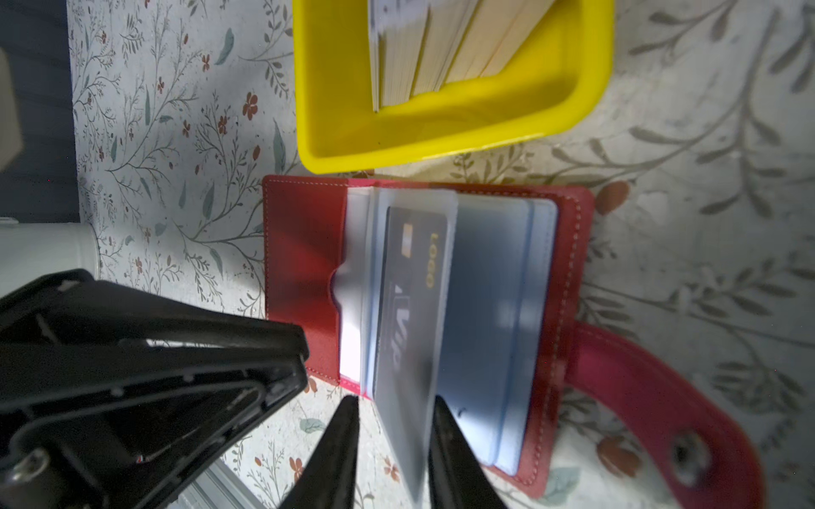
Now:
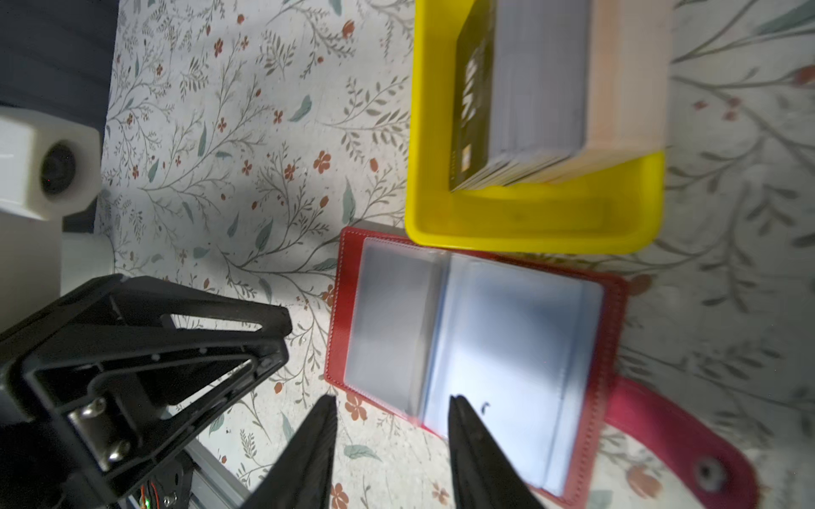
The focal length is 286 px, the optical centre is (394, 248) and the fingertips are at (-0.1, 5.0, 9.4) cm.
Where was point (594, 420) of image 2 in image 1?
[551, 383]
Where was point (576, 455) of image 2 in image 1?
[531, 427]
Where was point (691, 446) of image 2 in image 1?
[667, 416]
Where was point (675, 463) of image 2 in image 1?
[650, 442]
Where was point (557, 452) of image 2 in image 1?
[509, 423]
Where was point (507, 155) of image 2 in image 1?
[390, 15]
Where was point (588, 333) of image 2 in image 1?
[540, 271]
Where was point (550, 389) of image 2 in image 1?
[497, 346]
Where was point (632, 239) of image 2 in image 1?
[570, 109]
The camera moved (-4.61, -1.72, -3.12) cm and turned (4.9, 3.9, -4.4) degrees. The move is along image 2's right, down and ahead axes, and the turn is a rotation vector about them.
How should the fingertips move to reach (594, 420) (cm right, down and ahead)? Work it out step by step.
Same point in image 1: (551, 383)
Lens distortion: small
Corrected for the turn = (551, 383) rotated by (-4.9, -3.9, 4.4) degrees = (521, 420)
Disparity in x = 521 - 594 = -73 px
Pixels from centre = 521 - 394 = 127 px
Depth = (focal length * move right - pixels from centre * move ahead) / disparity = (286 * (-4.61) - 127 * (-3.12)) / (-73) = (-1318.46 - (-396.24)) / (-73) = -922.22 / (-73) = 12.6 cm
Right of the camera: about 8.8 cm
Down from the camera: about 7.1 cm
Offset = (right, down, depth) - fingertips = (8.8, 7.1, 12.6) - (-0.1, 5.0, 9.4) = (8.9, 2.1, 3.2) cm
If I closed now, would that point be between the fingertips? no
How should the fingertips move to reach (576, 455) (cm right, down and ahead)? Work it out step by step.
Same point in image 1: (531, 427)
Lens distortion: small
Corrected for the turn = (531, 427) rotated by (-4.9, -3.9, 4.4) degrees = (500, 467)
Disparity in x = 500 - 576 = -76 px
Pixels from centre = 500 - 394 = 106 px
Depth = (focal length * move right - pixels from centre * move ahead) / disparity = (286 * (-4.61) - 106 * (-3.12)) / (-76) = (-1318.46 - (-330.72)) / (-76) = -987.74 / (-76) = 13.0 cm
Right of the camera: about 8.3 cm
Down from the camera: about 8.9 cm
Offset = (right, down, depth) - fingertips = (8.3, 8.9, 13.0) - (-0.1, 5.0, 9.4) = (8.4, 3.9, 3.6) cm
If I closed now, would that point be between the fingertips? no
